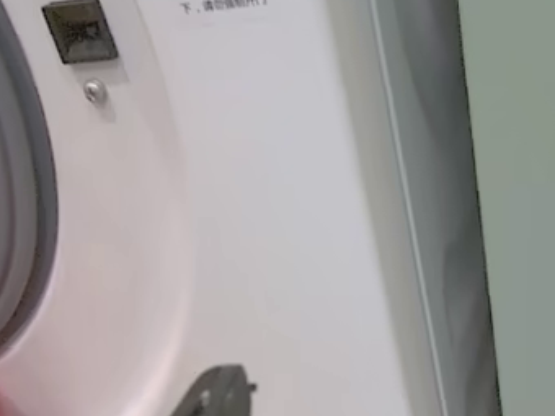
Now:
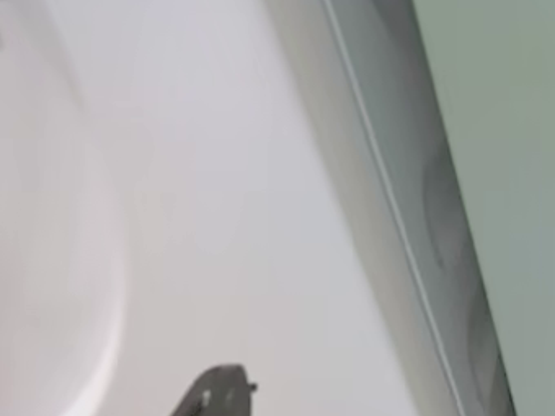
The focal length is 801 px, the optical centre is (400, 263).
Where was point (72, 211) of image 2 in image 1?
[145, 261]
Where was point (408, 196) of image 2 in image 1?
[441, 284]
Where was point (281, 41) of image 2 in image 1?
[360, 153]
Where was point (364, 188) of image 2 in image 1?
[407, 275]
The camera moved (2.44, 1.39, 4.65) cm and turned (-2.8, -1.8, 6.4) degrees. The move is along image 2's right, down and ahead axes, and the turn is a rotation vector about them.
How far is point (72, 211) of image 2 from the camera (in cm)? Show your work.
In image 1: (145, 261)
Lens distortion: small
With the camera's turn undone = (145, 261) rotated by (2.8, 1.8, -6.4) degrees = (171, 249)
Parallax in x = 171 - 72 = 99 px
Pixels from centre = 171 - 400 = -229 px
Depth = (focal length × move right - pixels from centre × move ahead) / parallax = (801 × 2.44 - (-229) × 4.65) / 99 = (1954.44 - (-1064.85)) / 99 = 3019.29 / 99 = 30.5 cm
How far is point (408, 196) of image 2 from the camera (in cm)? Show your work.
In image 1: (441, 284)
Lens distortion: small
With the camera's turn undone = (441, 284) rotated by (2.8, 1.8, -6.4) degrees = (466, 239)
Parallax in x = 466 - 408 = 58 px
Pixels from centre = 466 - 400 = 66 px
Depth = (focal length × move right - pixels from centre × move ahead) / parallax = (801 × 2.44 - 66 × 4.65) / 58 = (1954.44 - 306.9) / 58 = 1647.54 / 58 = 28.4 cm
